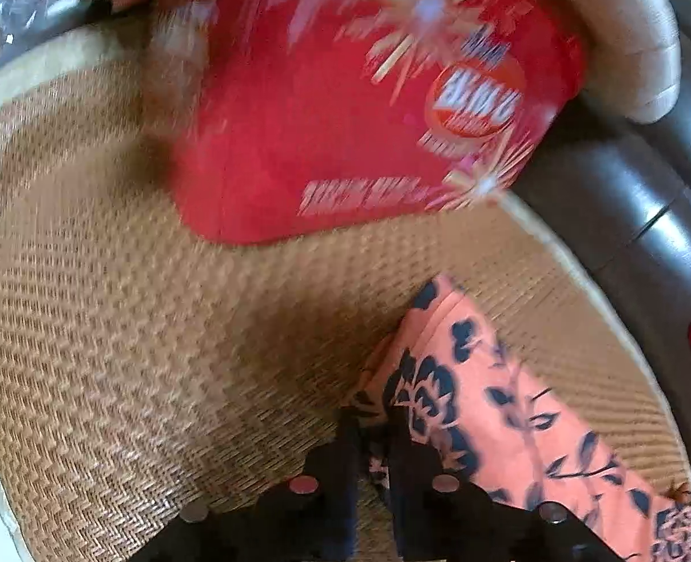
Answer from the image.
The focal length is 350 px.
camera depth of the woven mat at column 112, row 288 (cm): 15.2
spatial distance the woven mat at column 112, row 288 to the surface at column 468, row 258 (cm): 22.6
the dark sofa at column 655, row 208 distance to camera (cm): 27.7
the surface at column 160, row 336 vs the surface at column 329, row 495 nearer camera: surface at column 329, row 495
